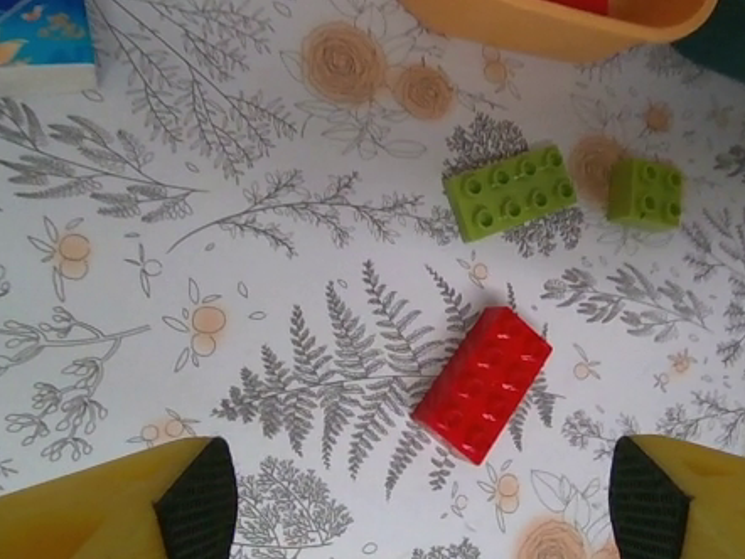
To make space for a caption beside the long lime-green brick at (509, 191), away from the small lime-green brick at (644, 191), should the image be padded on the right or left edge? Left
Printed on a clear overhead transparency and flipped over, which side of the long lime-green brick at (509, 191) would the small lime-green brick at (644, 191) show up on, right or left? Left
